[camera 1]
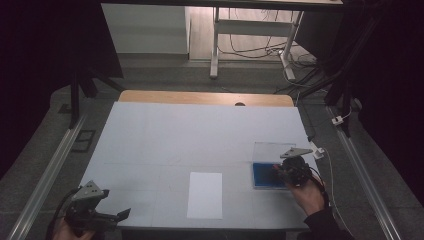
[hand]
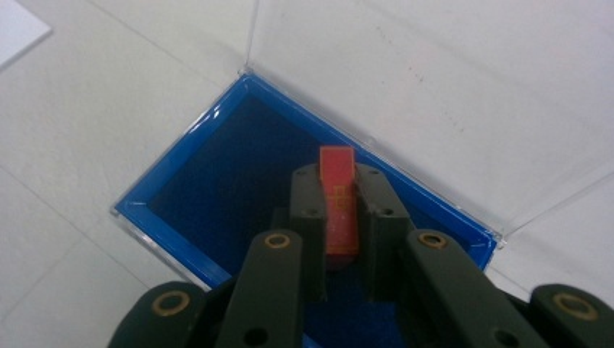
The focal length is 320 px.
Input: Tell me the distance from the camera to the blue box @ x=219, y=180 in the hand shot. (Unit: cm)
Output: 13.0cm
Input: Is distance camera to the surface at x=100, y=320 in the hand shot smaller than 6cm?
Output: Nope
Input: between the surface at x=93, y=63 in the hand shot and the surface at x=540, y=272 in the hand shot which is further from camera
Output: The surface at x=93, y=63 in the hand shot
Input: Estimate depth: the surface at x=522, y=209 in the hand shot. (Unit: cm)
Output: 15.2cm
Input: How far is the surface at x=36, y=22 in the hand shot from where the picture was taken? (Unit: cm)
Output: 16.9cm
